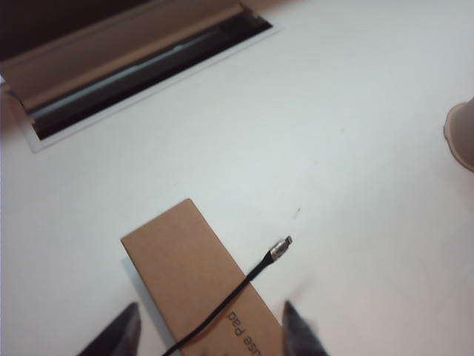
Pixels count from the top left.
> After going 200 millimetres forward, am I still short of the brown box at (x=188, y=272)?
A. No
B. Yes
A
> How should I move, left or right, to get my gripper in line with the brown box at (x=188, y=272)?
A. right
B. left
B
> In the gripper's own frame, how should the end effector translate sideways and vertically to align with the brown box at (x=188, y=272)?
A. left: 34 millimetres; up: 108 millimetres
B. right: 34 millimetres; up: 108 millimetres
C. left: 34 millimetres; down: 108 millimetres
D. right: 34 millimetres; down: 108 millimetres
C
